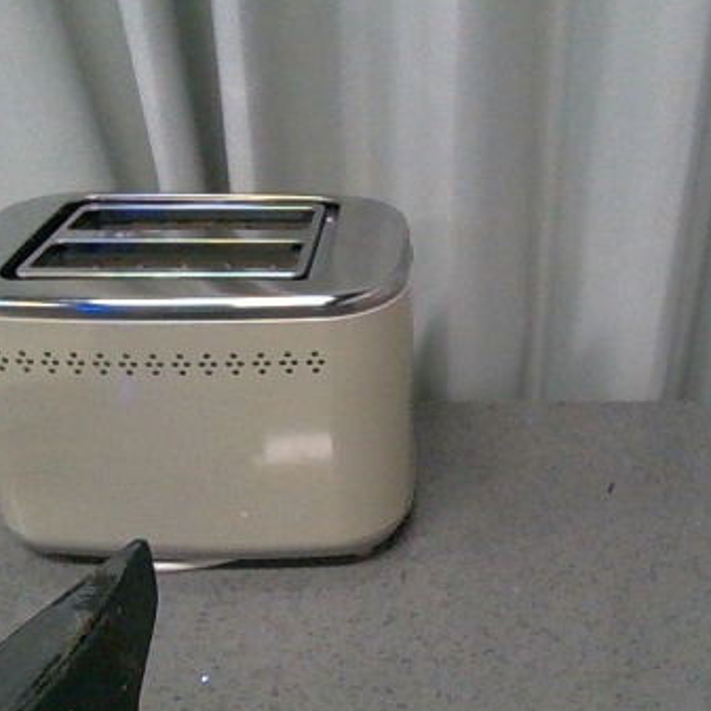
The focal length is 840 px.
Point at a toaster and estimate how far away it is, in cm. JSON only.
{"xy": [186, 366], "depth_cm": 42.2}
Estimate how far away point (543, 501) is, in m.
0.561
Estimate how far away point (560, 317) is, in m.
0.665
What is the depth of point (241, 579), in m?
0.498
